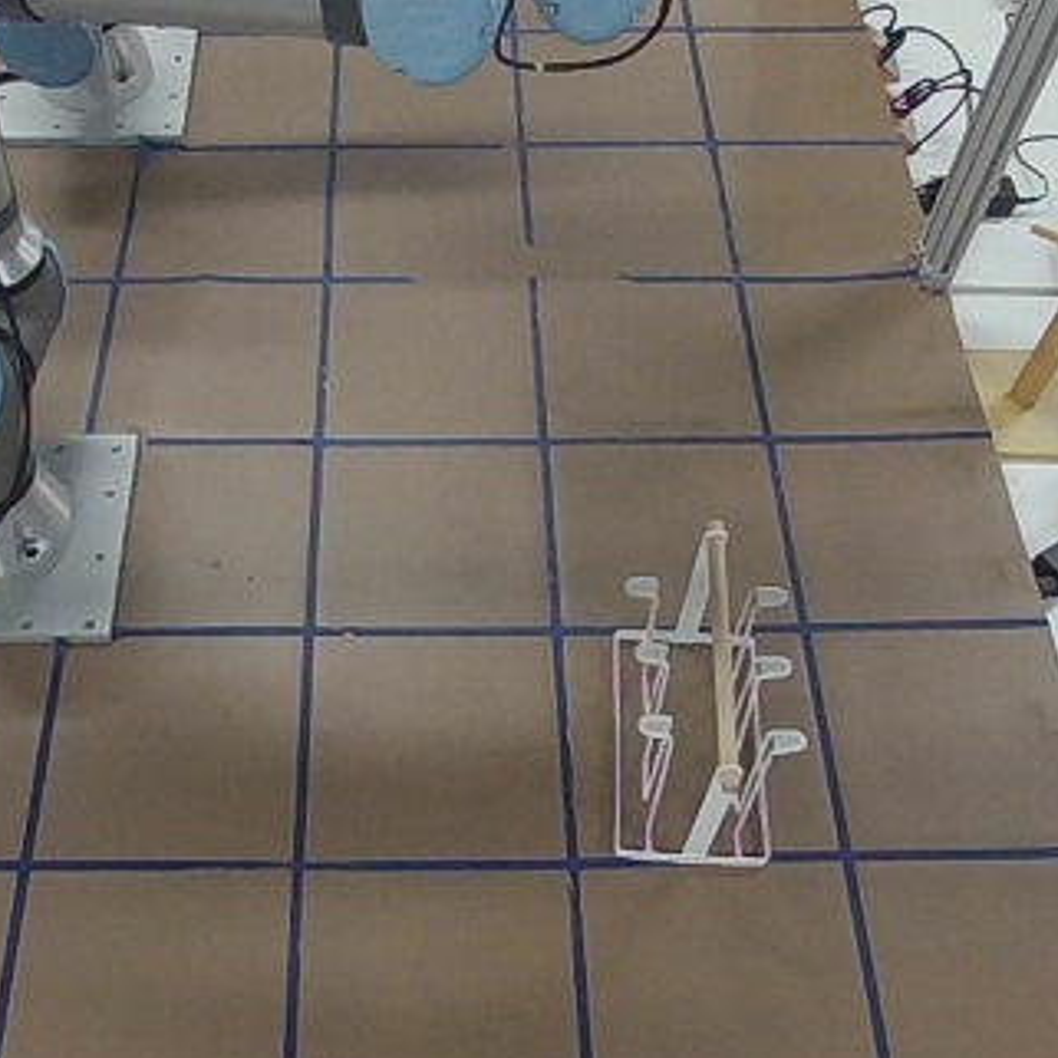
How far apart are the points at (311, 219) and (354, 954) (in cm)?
91.1
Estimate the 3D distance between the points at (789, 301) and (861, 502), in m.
0.29
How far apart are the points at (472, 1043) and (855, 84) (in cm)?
135.6
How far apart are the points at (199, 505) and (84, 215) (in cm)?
47.8
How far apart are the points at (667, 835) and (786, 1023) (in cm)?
18.3
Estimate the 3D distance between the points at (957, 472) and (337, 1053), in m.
0.86
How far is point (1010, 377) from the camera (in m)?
1.42
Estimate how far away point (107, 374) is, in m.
1.35
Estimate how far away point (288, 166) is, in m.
1.52
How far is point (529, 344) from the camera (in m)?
1.37
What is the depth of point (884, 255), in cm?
143.2
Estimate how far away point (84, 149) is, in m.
1.53
